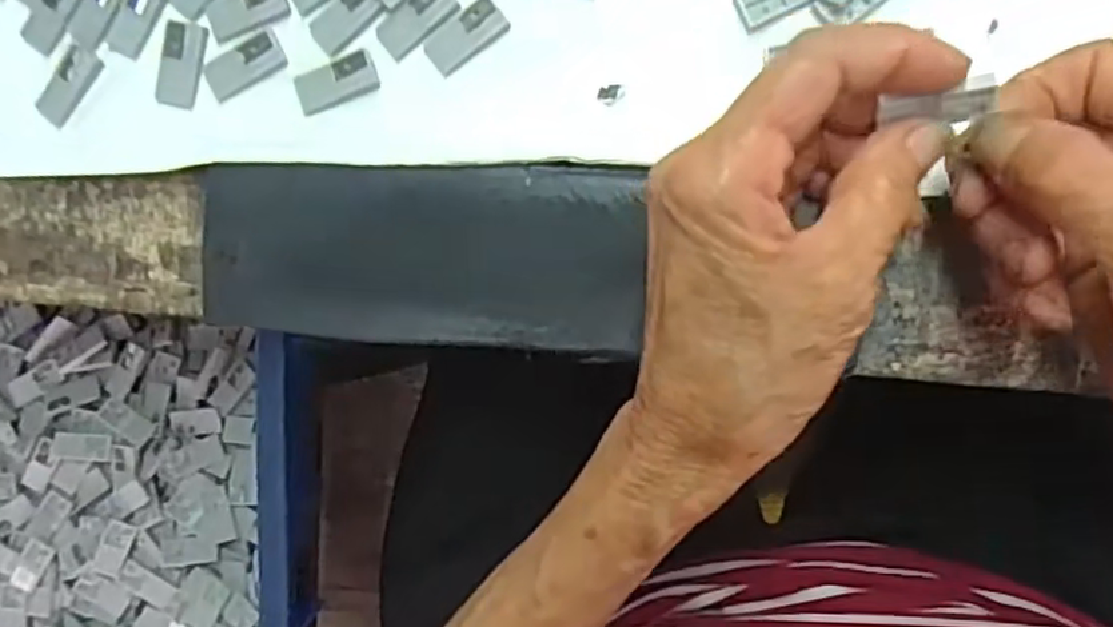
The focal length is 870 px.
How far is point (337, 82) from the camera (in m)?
0.290
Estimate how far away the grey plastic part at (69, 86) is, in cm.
30.5
